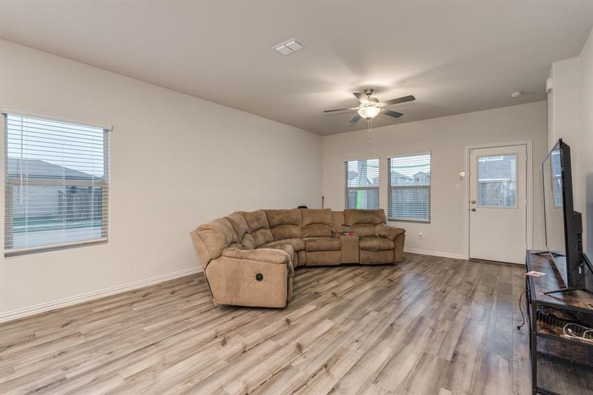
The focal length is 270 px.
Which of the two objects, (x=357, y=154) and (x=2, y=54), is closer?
(x=2, y=54)

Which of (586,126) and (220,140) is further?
(220,140)

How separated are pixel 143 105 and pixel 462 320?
4617 millimetres

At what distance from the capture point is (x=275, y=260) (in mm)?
2961

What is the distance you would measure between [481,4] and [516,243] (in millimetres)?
4134

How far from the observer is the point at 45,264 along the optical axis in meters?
2.91

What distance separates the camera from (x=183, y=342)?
231 cm

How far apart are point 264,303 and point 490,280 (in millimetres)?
3315

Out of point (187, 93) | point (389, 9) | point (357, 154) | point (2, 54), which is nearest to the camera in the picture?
point (389, 9)

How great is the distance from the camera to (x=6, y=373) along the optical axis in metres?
1.91

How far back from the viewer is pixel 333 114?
4516mm

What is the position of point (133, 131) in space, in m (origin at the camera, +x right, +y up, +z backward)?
(-2.17, 0.88, -3.59)

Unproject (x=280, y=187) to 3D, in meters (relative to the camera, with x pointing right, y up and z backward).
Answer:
(-0.36, 0.22, -5.84)

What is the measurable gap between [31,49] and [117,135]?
1094 millimetres

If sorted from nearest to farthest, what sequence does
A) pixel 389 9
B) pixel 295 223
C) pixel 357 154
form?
pixel 389 9 → pixel 295 223 → pixel 357 154

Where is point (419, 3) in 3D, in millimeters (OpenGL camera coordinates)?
(980, 1543, -2137)

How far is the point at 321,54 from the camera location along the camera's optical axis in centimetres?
294

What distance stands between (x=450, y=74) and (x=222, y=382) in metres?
4.05

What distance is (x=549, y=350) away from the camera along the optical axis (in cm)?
211

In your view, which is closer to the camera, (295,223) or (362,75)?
(362,75)

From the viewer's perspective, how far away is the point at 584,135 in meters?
2.79

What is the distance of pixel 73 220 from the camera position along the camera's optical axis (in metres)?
3.15

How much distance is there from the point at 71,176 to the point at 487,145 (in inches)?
250
